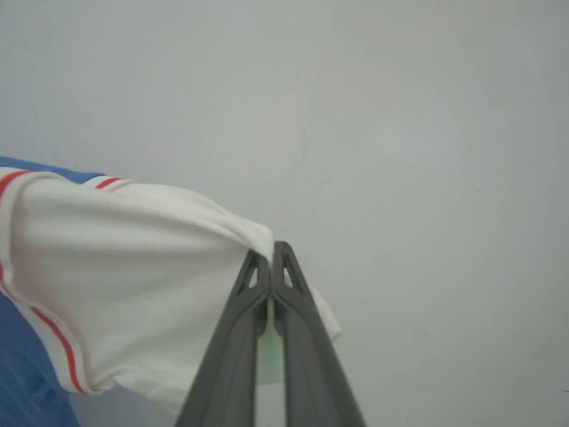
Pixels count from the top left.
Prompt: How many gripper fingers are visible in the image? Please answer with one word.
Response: Two

Prompt: What distance is the point at 457,147 from the camera at? (Unit: inches) Roughly is fine.
Response: 15 inches

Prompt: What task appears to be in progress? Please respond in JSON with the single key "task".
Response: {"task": "handling a piece of fabric with a gripper"}

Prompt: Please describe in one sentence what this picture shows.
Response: A dark two-fingered gripper is holding a piece of white and blue fabric with red stripes in front of a plain, pale surface.

